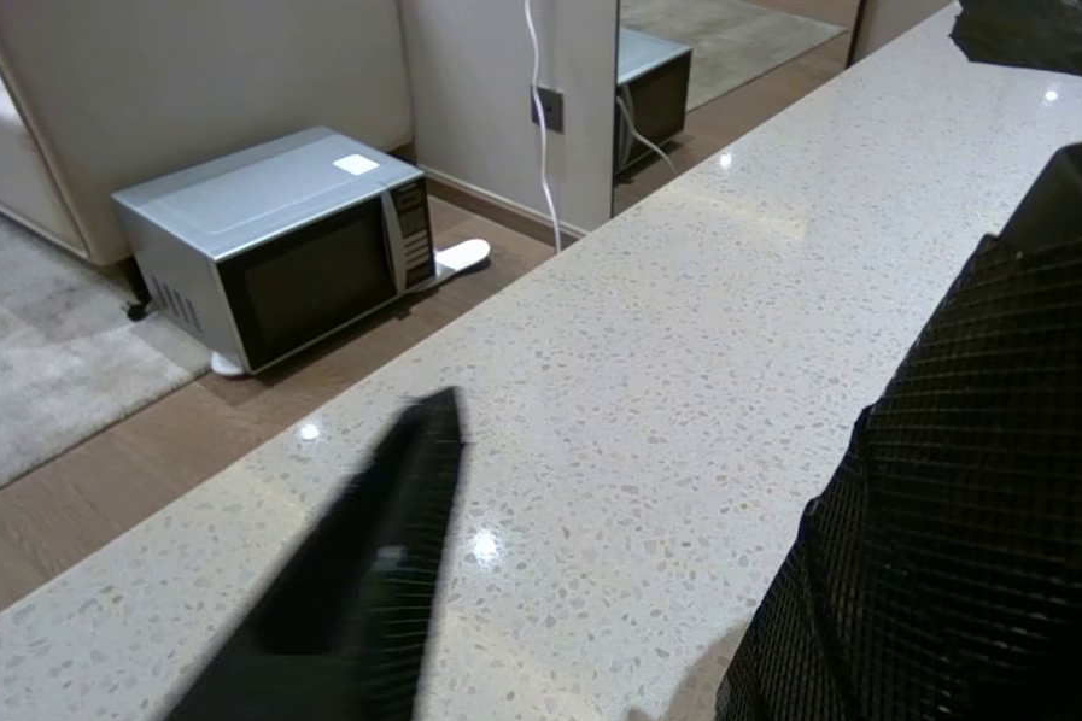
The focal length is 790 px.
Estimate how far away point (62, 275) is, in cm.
163.6
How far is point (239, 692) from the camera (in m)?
0.070
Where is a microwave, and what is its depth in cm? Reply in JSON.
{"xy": [279, 236], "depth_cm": 134.6}
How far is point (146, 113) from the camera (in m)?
1.366
